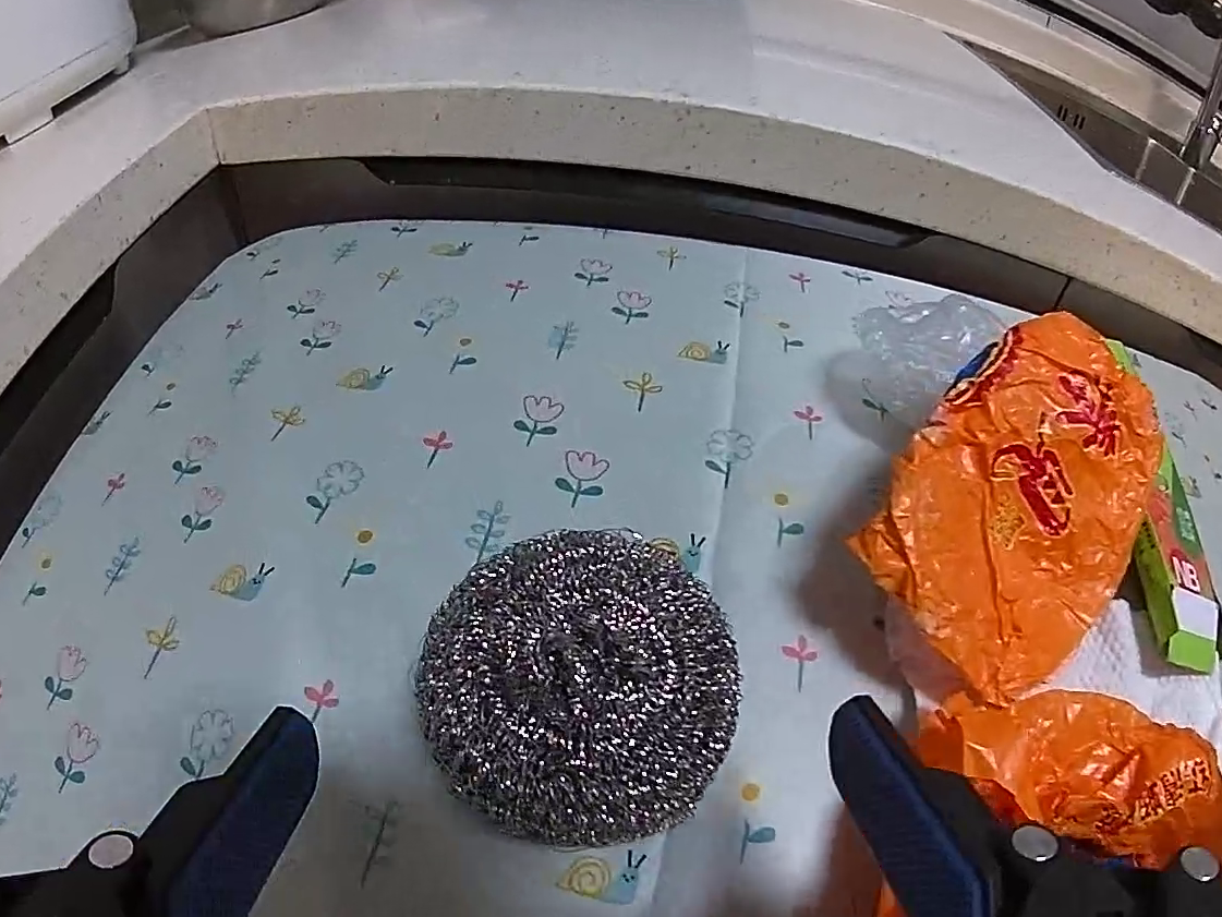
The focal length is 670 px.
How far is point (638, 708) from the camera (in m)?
0.134
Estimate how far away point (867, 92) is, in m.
0.304
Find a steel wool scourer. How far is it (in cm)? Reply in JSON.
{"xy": [578, 680], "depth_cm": 13.5}
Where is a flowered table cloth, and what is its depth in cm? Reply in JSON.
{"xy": [458, 419], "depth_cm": 23.6}
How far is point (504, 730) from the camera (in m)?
0.132
